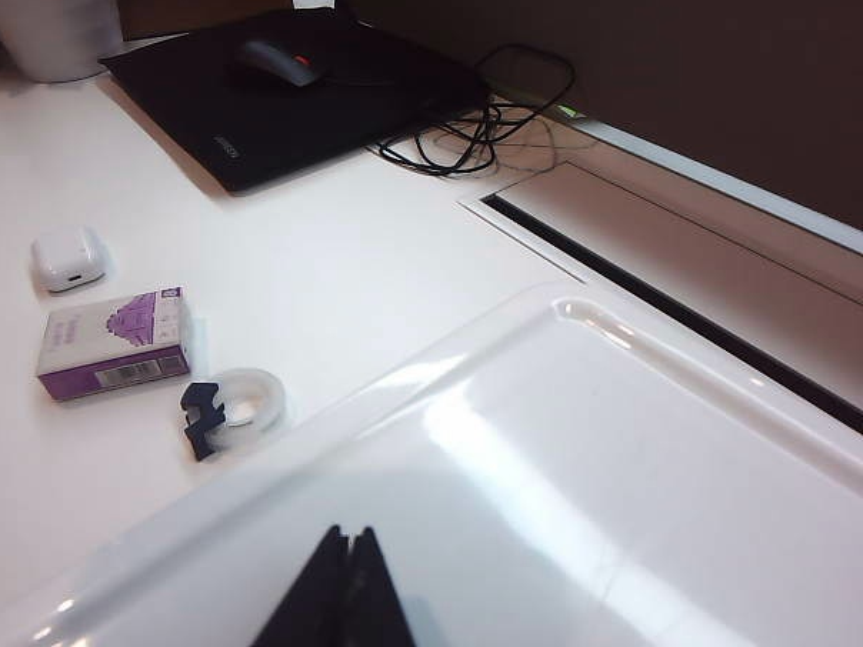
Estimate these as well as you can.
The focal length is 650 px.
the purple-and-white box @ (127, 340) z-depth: 35.3 cm
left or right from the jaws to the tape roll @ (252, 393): left
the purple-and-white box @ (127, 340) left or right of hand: left
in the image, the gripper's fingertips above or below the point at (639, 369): below
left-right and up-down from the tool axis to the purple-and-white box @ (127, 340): 15.1 cm to the left, then 12.1 cm down
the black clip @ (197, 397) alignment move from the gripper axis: 10.6 cm to the left, then 13.4 cm down
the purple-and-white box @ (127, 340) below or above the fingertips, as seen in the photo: above
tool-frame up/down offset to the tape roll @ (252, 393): 13.5 cm down
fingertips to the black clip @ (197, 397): 25.9 cm
